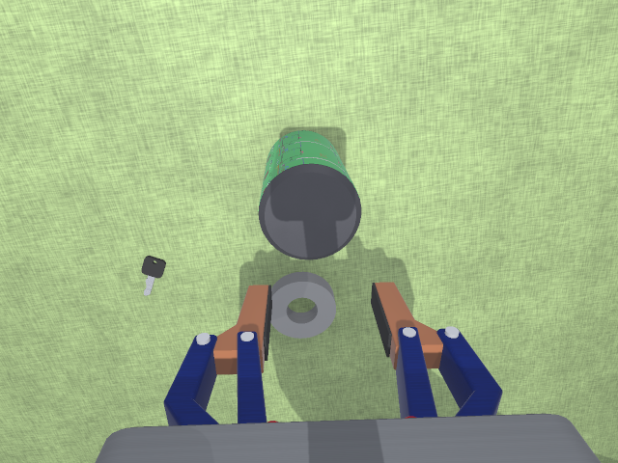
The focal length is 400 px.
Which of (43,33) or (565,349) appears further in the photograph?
(565,349)

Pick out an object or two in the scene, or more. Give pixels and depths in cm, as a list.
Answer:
- key (152, 271): 39.2 cm
- can (307, 198): 24.4 cm

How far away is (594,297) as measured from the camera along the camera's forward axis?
43.9 centimetres

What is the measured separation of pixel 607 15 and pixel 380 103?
0.194m

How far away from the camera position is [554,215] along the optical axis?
1.294 feet

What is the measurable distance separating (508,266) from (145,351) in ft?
1.322

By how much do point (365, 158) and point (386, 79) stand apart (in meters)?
0.069

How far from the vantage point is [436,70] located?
0.332 metres

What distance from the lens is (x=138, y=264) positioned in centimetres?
39.2

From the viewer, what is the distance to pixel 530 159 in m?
0.369

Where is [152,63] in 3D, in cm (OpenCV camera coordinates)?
(-12.6, -13.6, 31.8)

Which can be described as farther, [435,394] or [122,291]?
[435,394]

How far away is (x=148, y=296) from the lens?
40.8cm

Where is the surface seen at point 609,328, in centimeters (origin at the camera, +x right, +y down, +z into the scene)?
(34.9, 11.3, 45.9)

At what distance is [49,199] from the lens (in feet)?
1.181

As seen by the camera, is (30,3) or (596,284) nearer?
(30,3)

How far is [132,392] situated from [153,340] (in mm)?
81

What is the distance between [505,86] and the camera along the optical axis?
341 millimetres
